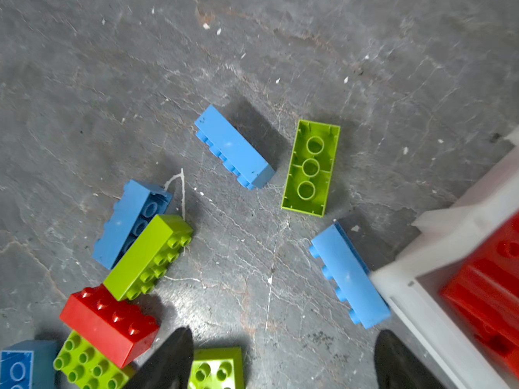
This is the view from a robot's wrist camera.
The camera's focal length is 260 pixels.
If a printed copy of the photo were rotated by 180 degrees once, where would the green brick at x=157, y=247 be, left or right?
right
Viewing this photo on a small screen that starts at the top and scrolls down, which of the blue lego at x=219, y=135 or the blue brick at x=144, y=202 comes into view last?
the blue brick
Say someone nudges the blue brick at x=144, y=202 straight toward the middle of the picture. Would it slide left or right?
right
Suppose I mirror this picture across its vertical axis. Would the green brick at x=157, y=247 then appear on the left or right?
right
